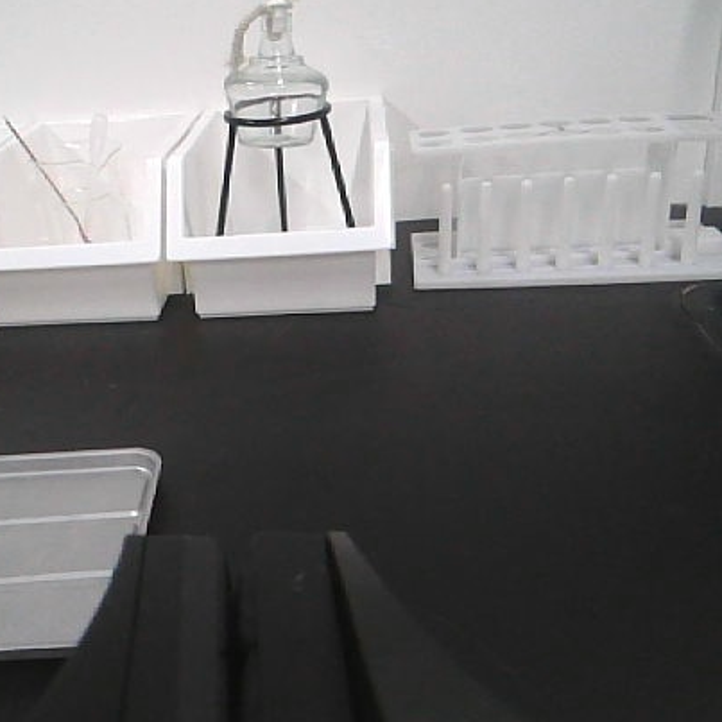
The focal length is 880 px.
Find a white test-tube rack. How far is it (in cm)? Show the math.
Location: (554, 201)
Opposite edges: (436, 206), (704, 196)
Size in the image = sqrt((704 - 436)^2 + (206 - 196)^2) = 268 px
True size: about 19.2 cm
Distance = focal length * true size / size in the image = 880 * 19.2 / 268 = 63.0 cm
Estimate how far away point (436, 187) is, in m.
0.799
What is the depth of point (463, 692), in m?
0.081
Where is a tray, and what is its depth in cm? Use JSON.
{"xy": [33, 524], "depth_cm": 42.8}
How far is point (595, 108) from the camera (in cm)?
75.4
